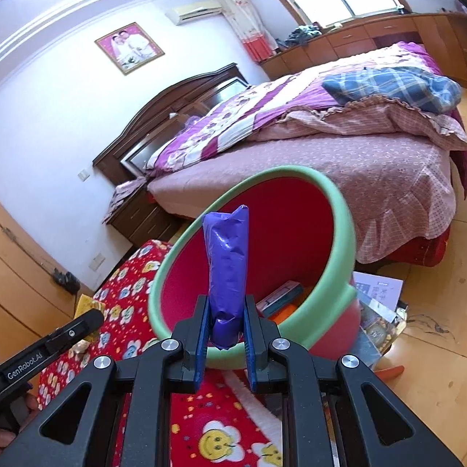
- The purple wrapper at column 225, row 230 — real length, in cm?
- I'd put the purple wrapper at column 225, row 230 at 7.0 centimeters.
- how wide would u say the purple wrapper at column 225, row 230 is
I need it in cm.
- Somewhere near 1.8 centimeters.
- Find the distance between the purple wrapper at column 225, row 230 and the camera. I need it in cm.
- Depth: 11.5 centimeters.
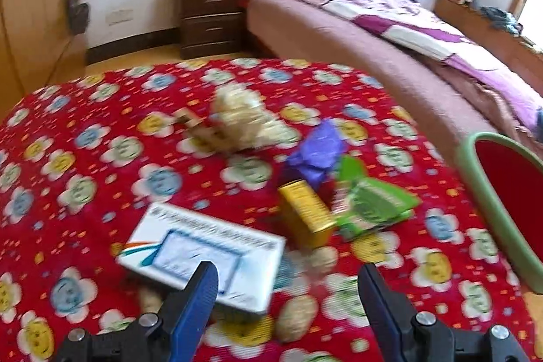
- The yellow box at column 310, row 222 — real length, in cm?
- I'd put the yellow box at column 310, row 222 at 4.5 centimeters.
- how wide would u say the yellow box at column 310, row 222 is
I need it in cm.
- Somewhere near 2.9 centimeters.
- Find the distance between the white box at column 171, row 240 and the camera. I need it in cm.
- Depth: 14.3 centimeters.
